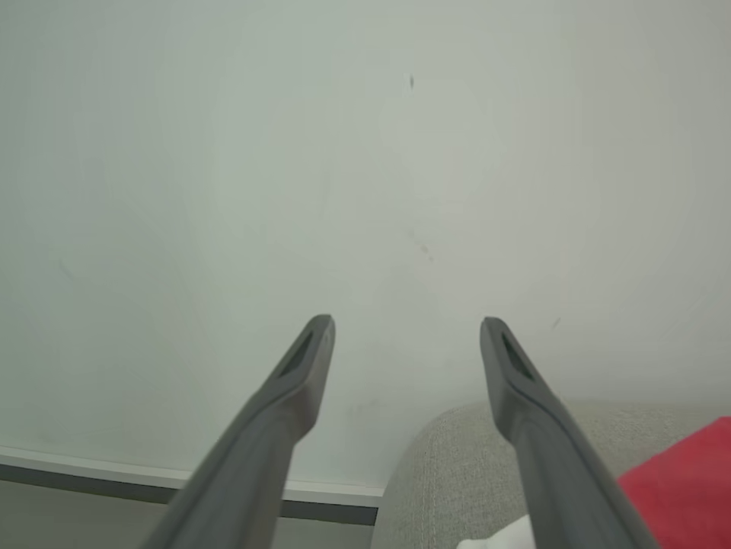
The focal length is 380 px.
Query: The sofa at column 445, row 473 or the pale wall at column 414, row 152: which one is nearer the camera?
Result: The sofa
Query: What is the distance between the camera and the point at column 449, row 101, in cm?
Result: Around 35.7 cm
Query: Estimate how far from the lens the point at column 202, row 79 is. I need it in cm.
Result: Around 38.8 cm
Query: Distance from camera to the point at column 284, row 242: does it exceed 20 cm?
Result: Yes
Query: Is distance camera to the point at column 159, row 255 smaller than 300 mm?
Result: No
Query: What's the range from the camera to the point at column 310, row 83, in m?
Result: Around 0.373 m
